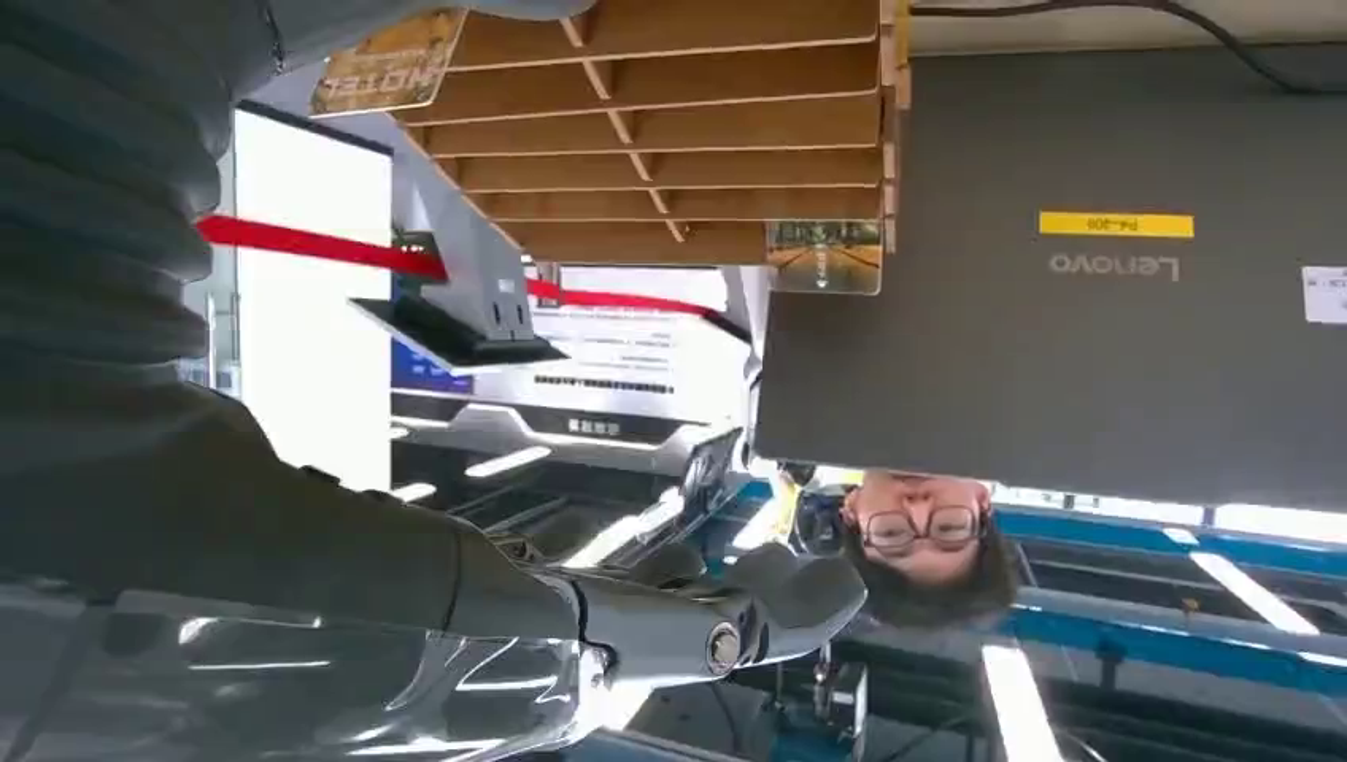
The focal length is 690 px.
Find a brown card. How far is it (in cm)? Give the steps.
Location: (825, 254)
Edge pixels: (768, 257), (882, 257)
Size in pixels = 882 - 768 = 114 px
True size ≈ 5.4 cm
Distance from the camera = focal length * true size / size in pixels = 690 * 5.4 / 114 = 32.7 cm
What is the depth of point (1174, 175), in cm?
36.4
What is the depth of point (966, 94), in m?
0.402
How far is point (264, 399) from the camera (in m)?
3.154
